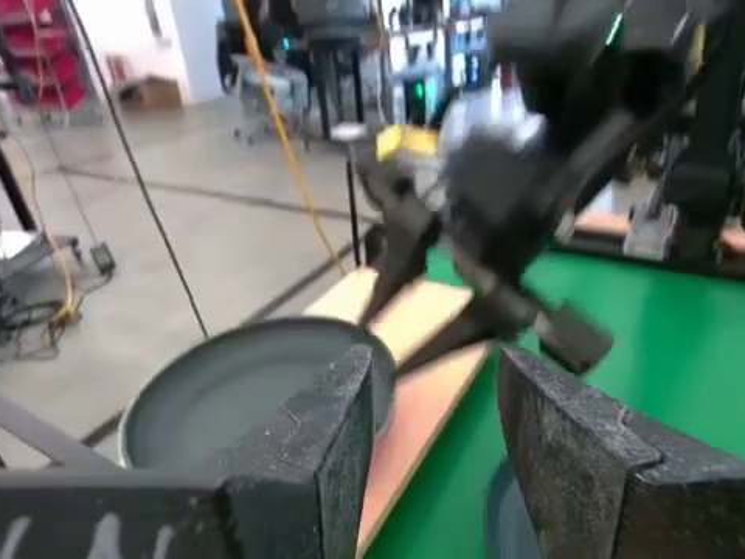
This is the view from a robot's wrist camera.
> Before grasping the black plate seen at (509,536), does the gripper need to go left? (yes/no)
No
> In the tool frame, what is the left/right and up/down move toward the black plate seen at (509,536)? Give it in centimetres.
Shift 7.3 cm to the right and 23.4 cm down.
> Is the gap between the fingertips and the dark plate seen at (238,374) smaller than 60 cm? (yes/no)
Yes
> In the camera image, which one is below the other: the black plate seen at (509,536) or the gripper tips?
The black plate seen at (509,536) appears below the gripper tips in the camera image.
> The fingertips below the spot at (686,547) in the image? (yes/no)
No.
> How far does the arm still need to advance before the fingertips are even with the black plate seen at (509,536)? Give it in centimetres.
17.6 cm or so.
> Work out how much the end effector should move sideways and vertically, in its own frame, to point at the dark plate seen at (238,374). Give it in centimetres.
The sideways and vertical offset from the gripper's axis to the dark plate seen at (238,374) is 13.9 cm to the left and 15.7 cm down.
